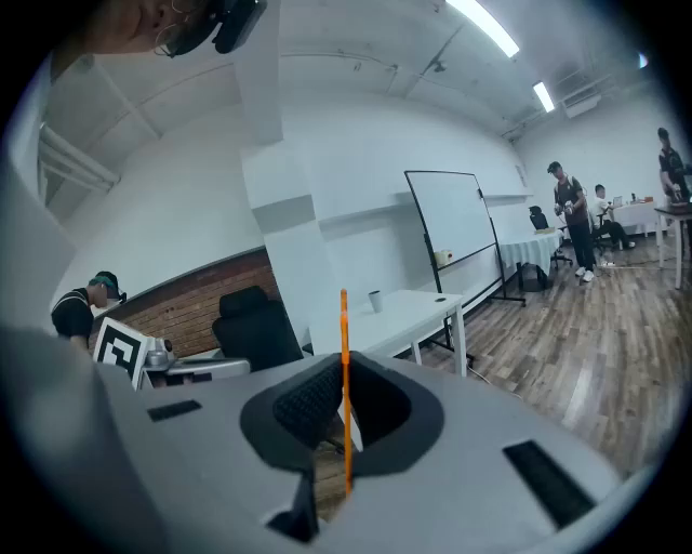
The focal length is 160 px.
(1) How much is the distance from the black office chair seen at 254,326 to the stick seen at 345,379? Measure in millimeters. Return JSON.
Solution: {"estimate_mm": 1175}
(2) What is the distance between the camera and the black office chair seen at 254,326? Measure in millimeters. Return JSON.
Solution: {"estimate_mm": 1043}
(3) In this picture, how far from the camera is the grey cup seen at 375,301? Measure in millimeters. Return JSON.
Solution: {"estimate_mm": 946}
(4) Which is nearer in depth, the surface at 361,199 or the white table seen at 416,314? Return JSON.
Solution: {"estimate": "white table seen at 416,314"}
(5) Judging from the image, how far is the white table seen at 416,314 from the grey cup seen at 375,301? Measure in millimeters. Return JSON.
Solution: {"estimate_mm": 259}
